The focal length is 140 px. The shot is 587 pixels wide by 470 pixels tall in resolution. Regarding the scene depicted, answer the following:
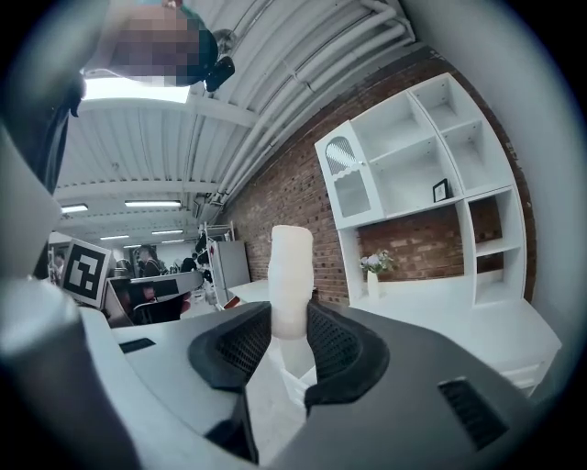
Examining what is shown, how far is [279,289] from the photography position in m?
0.10

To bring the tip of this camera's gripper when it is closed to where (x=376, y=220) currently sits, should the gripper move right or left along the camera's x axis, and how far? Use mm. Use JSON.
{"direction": "right", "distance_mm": 482}

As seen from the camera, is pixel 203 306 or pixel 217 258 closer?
pixel 217 258

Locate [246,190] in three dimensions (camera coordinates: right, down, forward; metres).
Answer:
(-0.868, -0.794, 2.497)

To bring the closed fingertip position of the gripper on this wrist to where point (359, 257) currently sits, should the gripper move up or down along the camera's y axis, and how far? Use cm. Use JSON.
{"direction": "down", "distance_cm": 13.7}

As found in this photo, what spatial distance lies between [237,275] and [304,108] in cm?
258.8

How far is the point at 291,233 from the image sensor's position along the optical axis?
0.11m

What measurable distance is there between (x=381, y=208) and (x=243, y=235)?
252.8 cm

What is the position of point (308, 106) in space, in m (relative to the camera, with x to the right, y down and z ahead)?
(0.168, -1.263, 1.108)

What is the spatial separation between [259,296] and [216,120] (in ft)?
7.28

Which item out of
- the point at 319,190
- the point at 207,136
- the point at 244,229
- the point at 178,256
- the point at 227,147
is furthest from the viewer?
the point at 178,256

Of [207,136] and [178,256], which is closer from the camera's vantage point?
[207,136]

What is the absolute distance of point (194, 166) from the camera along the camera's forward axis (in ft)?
6.84

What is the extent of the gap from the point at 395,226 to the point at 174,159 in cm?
305.2

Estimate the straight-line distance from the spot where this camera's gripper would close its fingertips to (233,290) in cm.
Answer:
197.6

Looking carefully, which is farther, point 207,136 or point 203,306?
point 203,306

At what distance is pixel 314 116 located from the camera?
125.3 cm

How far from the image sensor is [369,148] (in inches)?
31.87

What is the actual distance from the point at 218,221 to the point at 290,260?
4.67 meters

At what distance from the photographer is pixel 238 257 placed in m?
2.41

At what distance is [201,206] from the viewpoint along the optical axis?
3155 millimetres

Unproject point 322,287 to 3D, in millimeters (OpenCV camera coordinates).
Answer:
(312, 571, 1348)

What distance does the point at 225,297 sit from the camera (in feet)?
6.98

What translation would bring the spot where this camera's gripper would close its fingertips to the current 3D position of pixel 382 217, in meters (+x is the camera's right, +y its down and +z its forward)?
(0.475, -0.131, 0.529)

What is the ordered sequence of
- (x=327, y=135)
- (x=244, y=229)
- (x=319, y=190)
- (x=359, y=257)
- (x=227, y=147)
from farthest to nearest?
(x=244, y=229) → (x=227, y=147) → (x=319, y=190) → (x=359, y=257) → (x=327, y=135)

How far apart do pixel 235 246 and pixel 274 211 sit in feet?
3.64

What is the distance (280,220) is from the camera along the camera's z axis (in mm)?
1789
